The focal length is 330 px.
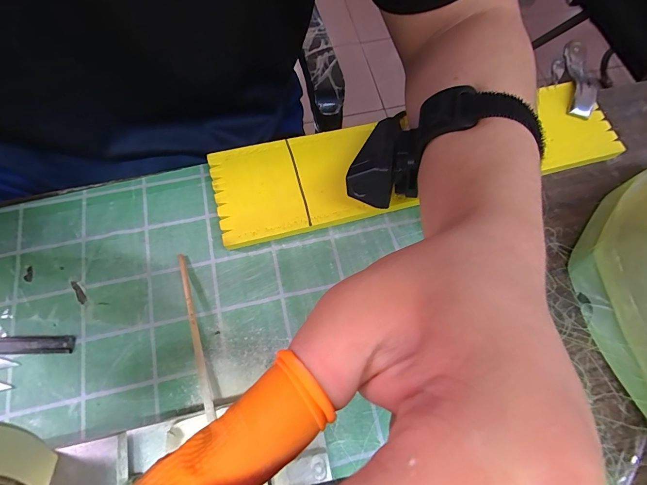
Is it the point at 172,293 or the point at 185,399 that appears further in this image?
the point at 172,293

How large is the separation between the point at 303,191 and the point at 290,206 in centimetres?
1.7

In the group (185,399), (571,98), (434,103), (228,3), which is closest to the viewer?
(434,103)

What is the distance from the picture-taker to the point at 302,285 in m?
0.26

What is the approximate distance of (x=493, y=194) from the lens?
0.14 metres

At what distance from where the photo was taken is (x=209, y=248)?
0.26 meters

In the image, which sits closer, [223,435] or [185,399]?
[223,435]

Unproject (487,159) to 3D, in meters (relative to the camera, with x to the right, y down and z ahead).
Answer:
(0.076, -0.039, 0.154)

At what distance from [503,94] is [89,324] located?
1.010 ft

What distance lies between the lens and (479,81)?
190mm

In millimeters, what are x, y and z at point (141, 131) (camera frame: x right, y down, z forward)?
(-164, -100, 298)

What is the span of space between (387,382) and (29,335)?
0.28 meters

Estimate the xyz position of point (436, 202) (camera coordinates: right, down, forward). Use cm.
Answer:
(5.5, -1.9, 16.1)

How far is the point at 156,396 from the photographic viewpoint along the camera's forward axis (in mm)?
227

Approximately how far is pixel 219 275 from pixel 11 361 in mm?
151

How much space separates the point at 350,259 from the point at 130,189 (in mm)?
192

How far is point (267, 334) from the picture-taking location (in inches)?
9.53

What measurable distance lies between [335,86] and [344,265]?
221mm

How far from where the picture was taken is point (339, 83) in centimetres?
37.1

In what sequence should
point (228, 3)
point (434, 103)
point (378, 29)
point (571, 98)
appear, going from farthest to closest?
point (378, 29) → point (571, 98) → point (228, 3) → point (434, 103)

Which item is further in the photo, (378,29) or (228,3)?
(378,29)

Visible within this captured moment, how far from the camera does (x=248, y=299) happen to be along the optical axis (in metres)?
0.25

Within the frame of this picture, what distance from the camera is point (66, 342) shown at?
234 millimetres
